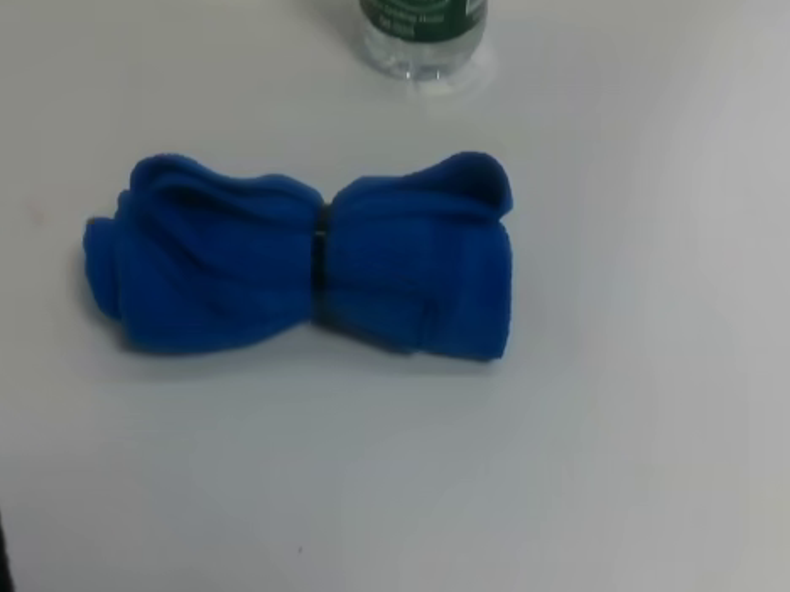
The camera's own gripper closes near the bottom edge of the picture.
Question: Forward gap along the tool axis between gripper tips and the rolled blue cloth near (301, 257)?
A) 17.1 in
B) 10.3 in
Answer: B

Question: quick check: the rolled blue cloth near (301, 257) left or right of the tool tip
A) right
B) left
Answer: B

